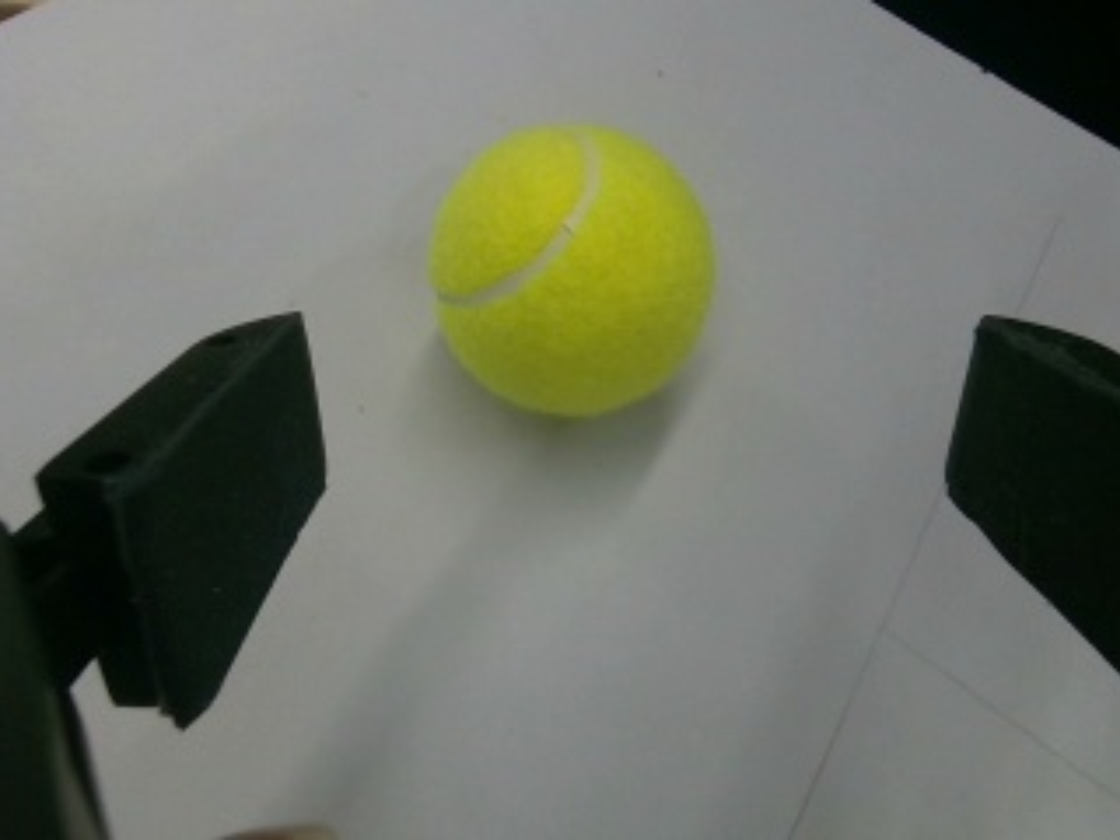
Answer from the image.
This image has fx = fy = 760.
* **width of the yellow-green tennis ball in scene:** 6.1cm
